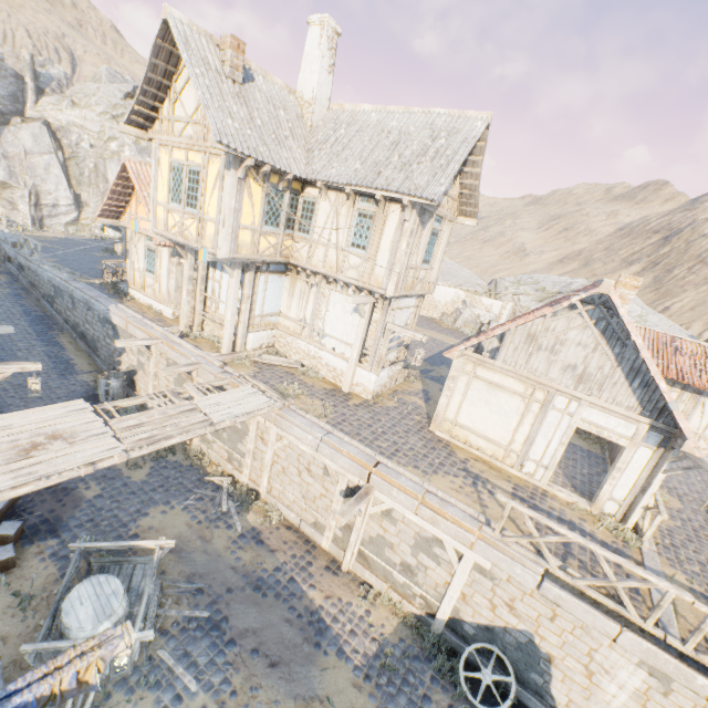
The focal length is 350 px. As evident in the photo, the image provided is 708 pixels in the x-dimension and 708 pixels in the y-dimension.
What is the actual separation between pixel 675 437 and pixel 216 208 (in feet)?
45.4

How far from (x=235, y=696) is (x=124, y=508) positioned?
19.6ft

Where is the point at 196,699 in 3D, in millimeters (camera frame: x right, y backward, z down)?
(-3074, -6902, 6741)

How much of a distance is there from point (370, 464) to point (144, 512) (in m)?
6.90

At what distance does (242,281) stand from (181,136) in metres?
4.97

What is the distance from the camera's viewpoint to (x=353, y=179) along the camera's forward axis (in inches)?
449

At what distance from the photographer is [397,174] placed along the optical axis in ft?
36.1

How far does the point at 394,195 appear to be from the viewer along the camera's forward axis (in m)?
10.7

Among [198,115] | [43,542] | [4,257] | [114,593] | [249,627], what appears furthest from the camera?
[4,257]

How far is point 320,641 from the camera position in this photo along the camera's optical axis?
8.36 m

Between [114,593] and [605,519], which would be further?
[605,519]

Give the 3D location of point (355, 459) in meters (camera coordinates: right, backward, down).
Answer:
(0.05, -9.62, 2.87)

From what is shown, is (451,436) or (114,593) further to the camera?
(451,436)

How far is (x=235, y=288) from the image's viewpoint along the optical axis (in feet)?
41.8

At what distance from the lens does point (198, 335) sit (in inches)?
586

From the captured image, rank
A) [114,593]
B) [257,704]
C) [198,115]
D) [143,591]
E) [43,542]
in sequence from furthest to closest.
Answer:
1. [198,115]
2. [43,542]
3. [143,591]
4. [257,704]
5. [114,593]

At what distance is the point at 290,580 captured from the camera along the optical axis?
31.4ft

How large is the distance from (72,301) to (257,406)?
13.6m

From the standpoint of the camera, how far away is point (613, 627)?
22.4 ft

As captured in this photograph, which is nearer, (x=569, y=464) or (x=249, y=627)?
(x=249, y=627)

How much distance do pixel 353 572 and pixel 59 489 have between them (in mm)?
9027

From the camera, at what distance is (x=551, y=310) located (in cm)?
885

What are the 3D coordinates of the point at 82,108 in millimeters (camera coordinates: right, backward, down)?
(-30520, -39781, -27536)
